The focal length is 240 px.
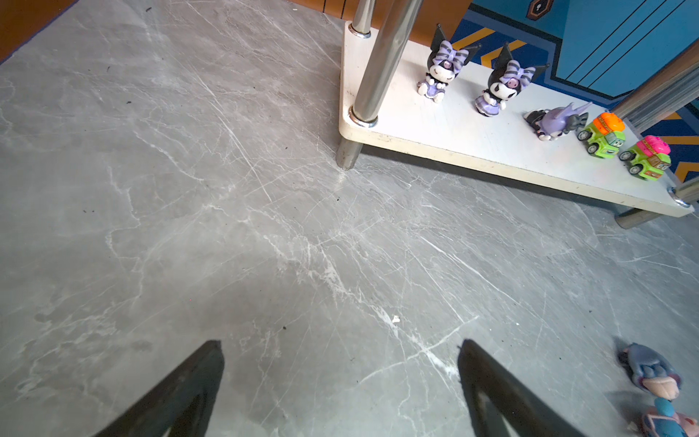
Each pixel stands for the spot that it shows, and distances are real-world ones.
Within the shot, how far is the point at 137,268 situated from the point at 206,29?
325 mm

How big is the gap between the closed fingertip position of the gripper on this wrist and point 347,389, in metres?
0.115

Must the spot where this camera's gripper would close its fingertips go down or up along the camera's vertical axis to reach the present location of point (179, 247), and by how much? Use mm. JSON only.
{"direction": "up", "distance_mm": 25}

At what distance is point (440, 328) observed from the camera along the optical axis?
0.743ft

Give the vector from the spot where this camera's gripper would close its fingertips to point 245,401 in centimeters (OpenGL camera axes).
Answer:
(-6.5, -6.8, -7.0)

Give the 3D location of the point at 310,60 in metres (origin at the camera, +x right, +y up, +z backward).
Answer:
(-0.049, 0.220, -0.375)

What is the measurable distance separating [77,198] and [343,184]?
0.755ft

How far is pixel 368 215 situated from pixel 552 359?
0.226 metres

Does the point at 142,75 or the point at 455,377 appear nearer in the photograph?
the point at 455,377

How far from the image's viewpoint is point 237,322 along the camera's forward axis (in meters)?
0.186

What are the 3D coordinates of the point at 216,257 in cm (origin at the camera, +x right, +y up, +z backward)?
(-10.4, -3.3, -20.4)

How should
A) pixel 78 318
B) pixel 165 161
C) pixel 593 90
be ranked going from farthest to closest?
pixel 593 90 > pixel 165 161 > pixel 78 318

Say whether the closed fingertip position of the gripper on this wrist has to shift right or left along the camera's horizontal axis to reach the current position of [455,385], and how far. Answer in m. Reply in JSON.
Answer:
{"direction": "right", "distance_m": 0.096}

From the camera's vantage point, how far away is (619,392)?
0.245 metres

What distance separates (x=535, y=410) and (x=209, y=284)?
0.662 feet

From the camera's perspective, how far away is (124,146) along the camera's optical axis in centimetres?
22.8

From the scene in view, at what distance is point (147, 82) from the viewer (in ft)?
0.891

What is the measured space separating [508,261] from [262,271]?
275mm

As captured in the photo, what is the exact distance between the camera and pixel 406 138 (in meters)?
0.241

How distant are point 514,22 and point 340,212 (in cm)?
57.3

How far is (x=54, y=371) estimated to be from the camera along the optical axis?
14.9 centimetres

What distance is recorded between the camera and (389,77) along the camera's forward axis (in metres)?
0.201

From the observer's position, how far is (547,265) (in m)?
0.301

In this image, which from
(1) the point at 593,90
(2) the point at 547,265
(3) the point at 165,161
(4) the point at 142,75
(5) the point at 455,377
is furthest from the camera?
(1) the point at 593,90

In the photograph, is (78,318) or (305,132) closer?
(78,318)

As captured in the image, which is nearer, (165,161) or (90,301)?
(90,301)

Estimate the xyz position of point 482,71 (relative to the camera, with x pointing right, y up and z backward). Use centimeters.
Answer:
(21.0, 20.0, -36.5)
